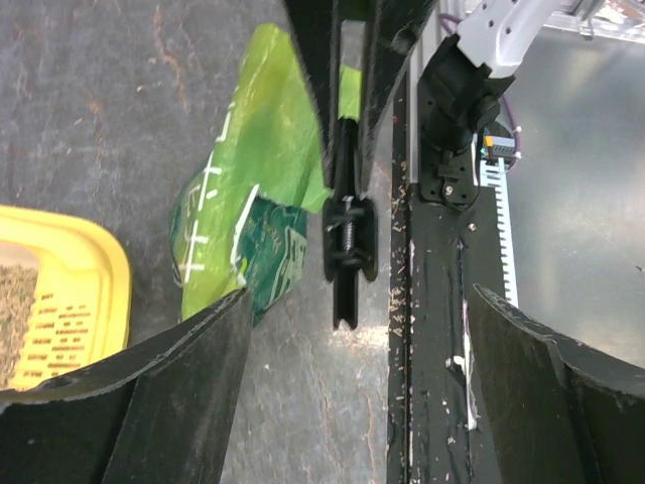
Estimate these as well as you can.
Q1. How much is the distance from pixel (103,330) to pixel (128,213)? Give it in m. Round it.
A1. Looks like 0.18 metres.

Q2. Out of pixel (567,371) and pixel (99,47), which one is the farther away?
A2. Farther: pixel (99,47)

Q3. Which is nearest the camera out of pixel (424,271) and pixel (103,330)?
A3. Pixel (103,330) is the nearer one.

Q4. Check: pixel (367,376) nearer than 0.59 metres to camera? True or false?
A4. True

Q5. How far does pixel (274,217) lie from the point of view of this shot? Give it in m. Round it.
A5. It's roughly 0.39 metres from the lens.

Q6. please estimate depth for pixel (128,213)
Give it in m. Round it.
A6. Its depth is about 0.50 metres.

